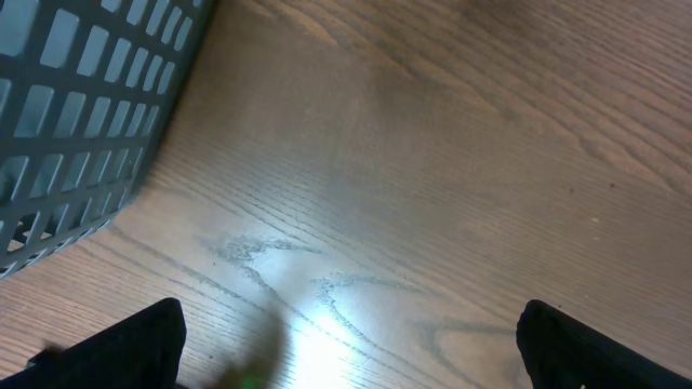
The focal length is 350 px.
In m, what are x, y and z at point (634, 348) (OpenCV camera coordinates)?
(0.292, 0.156, 0.354)

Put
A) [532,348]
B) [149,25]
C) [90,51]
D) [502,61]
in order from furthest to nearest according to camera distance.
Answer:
1. [502,61]
2. [149,25]
3. [90,51]
4. [532,348]

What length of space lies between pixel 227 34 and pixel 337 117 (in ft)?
0.41

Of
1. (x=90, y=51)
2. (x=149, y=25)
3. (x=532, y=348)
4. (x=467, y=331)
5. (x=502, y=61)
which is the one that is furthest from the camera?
(x=467, y=331)

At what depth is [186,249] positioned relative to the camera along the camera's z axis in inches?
13.44

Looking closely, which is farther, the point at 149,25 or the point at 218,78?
the point at 218,78

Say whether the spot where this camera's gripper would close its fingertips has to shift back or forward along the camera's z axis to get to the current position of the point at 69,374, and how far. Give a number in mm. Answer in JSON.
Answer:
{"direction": "back", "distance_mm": 34}

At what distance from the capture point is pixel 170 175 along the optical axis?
1.089ft

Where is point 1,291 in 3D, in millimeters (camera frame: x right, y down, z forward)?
(-345, 96, 347)

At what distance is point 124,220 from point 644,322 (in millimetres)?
526

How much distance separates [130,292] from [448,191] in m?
0.33

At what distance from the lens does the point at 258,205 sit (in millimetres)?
336

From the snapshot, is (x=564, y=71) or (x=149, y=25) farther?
(x=564, y=71)

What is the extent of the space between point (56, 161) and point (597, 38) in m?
0.42

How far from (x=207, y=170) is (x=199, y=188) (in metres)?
0.02

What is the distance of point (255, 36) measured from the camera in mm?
315

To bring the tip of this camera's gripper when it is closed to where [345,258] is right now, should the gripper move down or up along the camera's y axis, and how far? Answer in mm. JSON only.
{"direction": "down", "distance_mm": 28}

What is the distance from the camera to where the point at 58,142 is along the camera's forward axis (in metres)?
0.18

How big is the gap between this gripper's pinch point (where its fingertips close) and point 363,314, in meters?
0.27

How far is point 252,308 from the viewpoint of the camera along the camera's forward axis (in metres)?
0.35

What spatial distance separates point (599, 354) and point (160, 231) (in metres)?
0.36

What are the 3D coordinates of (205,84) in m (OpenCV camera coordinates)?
(-0.131, -0.102, 0.321)

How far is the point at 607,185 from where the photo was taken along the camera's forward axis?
332mm

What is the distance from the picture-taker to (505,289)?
1.137 feet

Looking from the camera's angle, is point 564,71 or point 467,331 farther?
point 467,331

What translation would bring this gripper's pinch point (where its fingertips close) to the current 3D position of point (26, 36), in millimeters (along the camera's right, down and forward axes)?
(-130, -98, 46)

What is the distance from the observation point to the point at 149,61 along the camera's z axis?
236mm
